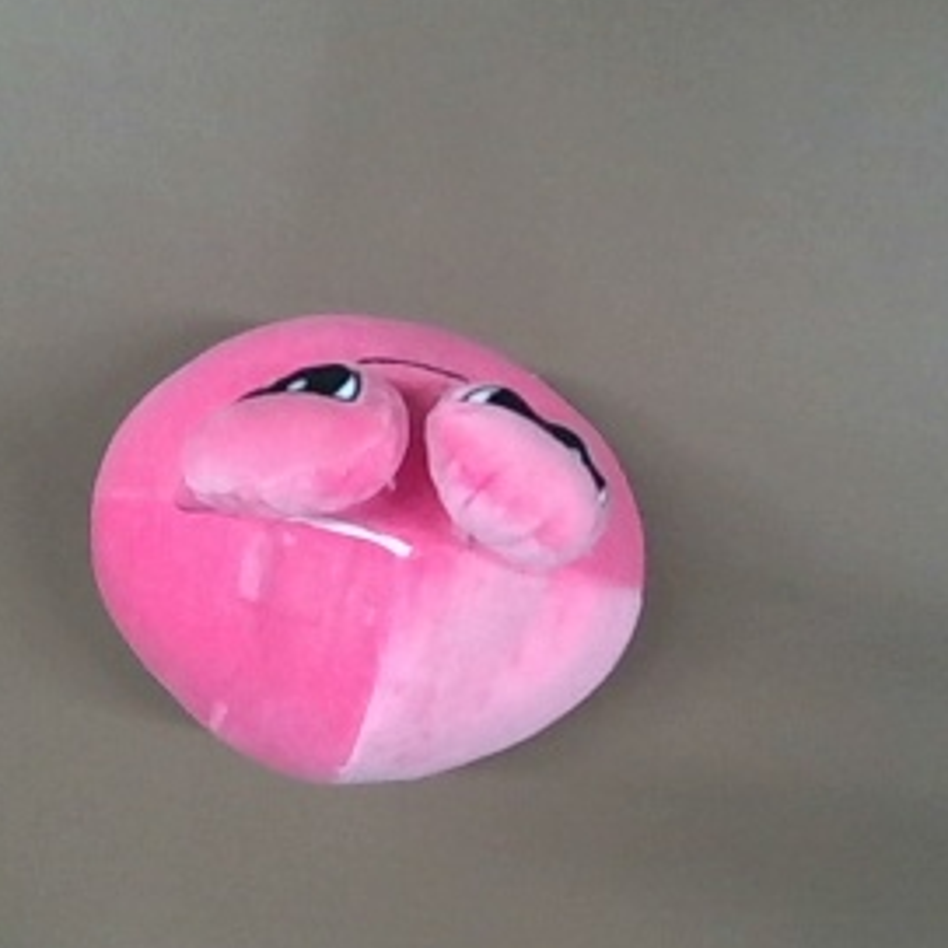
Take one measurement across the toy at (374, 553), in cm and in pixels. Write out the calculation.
Real size ≈ 16.9 cm
Edges: (186, 364), (544, 723)
Size in pixels = sqrt((544 - 186)^2 + (723 - 364)^2) = 507 px
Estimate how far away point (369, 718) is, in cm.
41.9
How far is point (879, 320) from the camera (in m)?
0.510
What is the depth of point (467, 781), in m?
0.552
